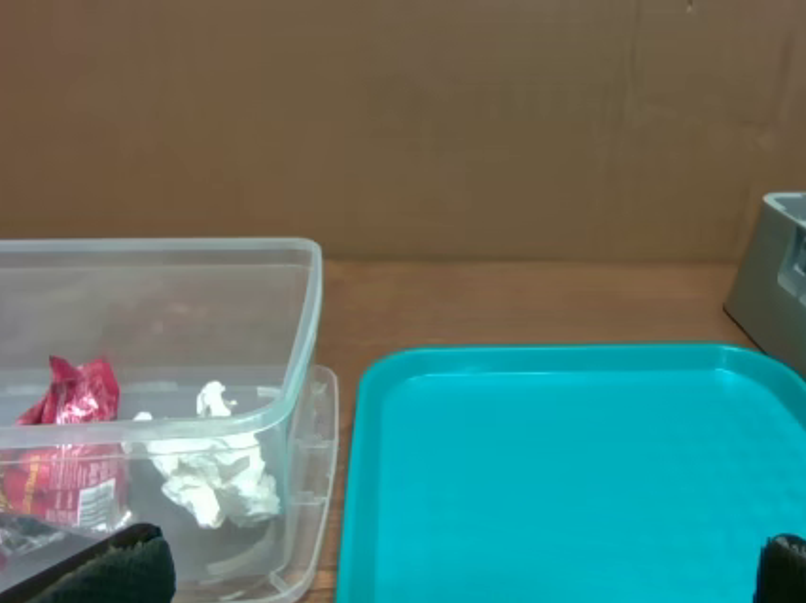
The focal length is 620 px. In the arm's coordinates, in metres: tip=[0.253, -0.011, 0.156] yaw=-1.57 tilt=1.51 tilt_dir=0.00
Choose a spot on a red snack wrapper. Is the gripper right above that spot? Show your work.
Red snack wrapper: pixel (59, 484)
Where the gripper would land: below the picture
Gap right in the picture ≈ -0.173 m
Gap up in the picture ≈ 0.135 m
Picture right, in the arm's axes = (cos(yaw), sin(yaw)) = (cos(-1.57), sin(-1.57)) = (0.001, -1.000)
Picture up, in the arm's axes = (-sin(yaw), cos(yaw)) = (1.000, 0.001)
Move = gap right × picture right + gap up × picture up = -0.173 × (0.001, -1.000) + 0.135 × (1.000, 0.001) = (0.135, 0.173) m
Target = tip + move = (0.253, -0.011) + (0.135, 0.173) = (0.388, 0.162) m
Distance to move = √(0.135² + 0.173²) = 0.219 m
Lined up (within 0.02 m)? 0.219 ≥ 0.02, so no
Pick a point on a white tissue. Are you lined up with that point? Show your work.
White tissue: pixel (220, 484)
Where the gripper would land: below the picture
Gap right in the picture ≈ -0.097 m
Gap up in the picture ≈ 0.126 m
Picture right, in the arm's axes = (cos(yaw), sin(yaw)) = (cos(-1.57), sin(-1.57)) = (0.001, -1.000)
Picture up, in the arm's axes = (-sin(yaw), cos(yaw)) = (1.000, 0.001)
Move = gap right × picture right + gap up × picture up = -0.097 × (0.001, -1.000) + 0.126 × (1.000, 0.001) = (0.126, 0.097) m
Target = tip + move = (0.253, -0.011) + (0.126, 0.097) = (0.379, 0.086) m
Distance to move = √(0.126² + 0.097²) = 0.159 m
Lined up (within 0.02 m)? 0.159 ≥ 0.02, so no
